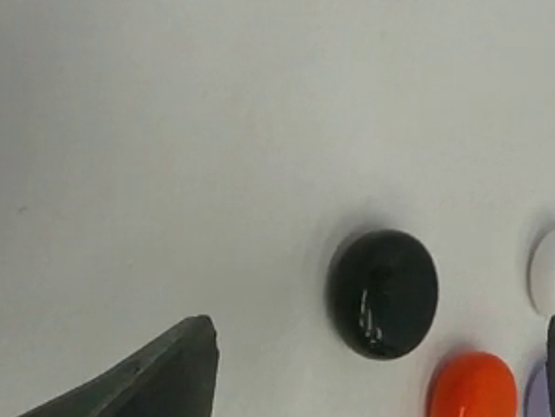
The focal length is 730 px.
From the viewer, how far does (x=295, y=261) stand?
25.9 centimetres

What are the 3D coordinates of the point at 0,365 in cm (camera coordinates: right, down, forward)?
(-7.1, 4.1, 19.9)

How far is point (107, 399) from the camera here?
10.2 centimetres

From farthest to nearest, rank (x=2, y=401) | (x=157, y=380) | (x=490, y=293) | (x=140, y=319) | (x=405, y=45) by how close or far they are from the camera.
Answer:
(x=490, y=293)
(x=405, y=45)
(x=140, y=319)
(x=2, y=401)
(x=157, y=380)

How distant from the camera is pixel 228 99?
0.792 ft

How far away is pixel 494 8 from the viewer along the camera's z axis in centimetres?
33.1

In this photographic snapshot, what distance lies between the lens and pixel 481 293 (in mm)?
325

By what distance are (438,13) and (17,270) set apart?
0.198m

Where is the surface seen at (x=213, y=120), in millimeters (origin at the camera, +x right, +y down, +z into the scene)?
(-19, -28, 238)

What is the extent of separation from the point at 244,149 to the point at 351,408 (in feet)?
0.353

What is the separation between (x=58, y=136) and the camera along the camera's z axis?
208 mm

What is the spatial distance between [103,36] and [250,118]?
0.054 m

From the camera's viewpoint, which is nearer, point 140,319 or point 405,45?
point 140,319

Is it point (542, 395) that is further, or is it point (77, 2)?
point (542, 395)

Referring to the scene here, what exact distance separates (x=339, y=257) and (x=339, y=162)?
3.5 centimetres

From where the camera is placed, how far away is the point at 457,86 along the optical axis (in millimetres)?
313

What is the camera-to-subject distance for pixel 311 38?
0.862ft

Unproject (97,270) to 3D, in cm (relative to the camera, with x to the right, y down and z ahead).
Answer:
(-5.0, 1.8, 21.5)

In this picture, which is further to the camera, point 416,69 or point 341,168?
point 416,69

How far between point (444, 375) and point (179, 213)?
138mm

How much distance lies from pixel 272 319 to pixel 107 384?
14.6 centimetres

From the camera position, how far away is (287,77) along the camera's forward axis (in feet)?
0.840

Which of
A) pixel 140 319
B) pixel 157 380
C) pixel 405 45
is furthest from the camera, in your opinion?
pixel 405 45
